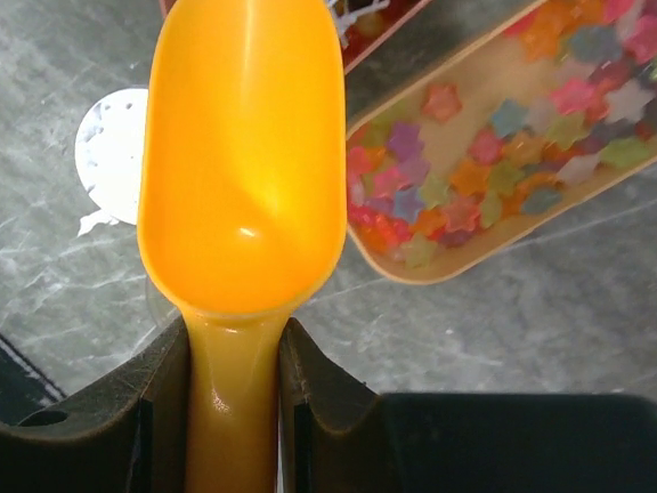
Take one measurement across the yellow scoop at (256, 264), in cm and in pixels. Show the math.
True size: about 5.1 cm
Edge pixels: (145, 264), (334, 264)
Apparent size = 334 - 145 = 189 px
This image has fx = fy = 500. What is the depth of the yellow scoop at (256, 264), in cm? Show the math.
Distance = focal length * true size / apparent size = 500 * 5.1 / 189 = 13.5 cm
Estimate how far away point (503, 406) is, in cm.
3.4
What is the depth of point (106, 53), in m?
0.288
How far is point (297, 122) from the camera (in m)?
0.145
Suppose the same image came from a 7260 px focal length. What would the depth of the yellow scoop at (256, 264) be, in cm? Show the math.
Distance = focal length * true size / apparent size = 7260 * 5.1 / 189 = 195.9 cm
